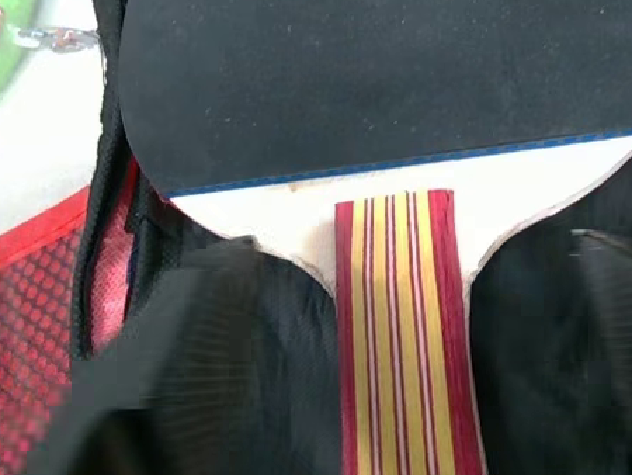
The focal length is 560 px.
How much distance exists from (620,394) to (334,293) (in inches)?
2.39

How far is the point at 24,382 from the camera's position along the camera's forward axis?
0.513 feet

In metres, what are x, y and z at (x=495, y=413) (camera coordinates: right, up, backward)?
(0.037, -0.036, -0.113)

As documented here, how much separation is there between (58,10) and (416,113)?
0.157 metres

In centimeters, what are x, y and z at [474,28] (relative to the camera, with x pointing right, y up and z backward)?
(4.0, 5.3, -13.6)

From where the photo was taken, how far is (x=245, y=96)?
151 millimetres

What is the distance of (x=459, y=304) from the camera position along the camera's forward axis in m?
0.115

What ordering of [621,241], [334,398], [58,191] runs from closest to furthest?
1. [621,241]
2. [334,398]
3. [58,191]

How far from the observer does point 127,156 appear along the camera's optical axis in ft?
0.528

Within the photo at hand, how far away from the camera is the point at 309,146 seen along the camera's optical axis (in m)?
0.140

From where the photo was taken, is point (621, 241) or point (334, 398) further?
point (334, 398)

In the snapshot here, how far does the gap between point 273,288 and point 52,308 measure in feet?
0.220

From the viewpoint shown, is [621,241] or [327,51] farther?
[327,51]

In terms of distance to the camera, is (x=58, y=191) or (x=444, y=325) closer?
(x=444, y=325)

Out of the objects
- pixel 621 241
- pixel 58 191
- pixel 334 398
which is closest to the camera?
pixel 621 241

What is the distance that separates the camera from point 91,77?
0.200m

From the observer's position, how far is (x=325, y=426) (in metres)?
0.123

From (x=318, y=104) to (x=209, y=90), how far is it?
0.107ft

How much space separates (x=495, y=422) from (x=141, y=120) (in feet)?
0.392

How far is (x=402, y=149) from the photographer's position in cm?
13.2

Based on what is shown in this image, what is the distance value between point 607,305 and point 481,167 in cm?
4.6

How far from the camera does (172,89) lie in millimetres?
158

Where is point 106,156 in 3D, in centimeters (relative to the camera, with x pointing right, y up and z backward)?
(-5.9, 2.3, -16.0)
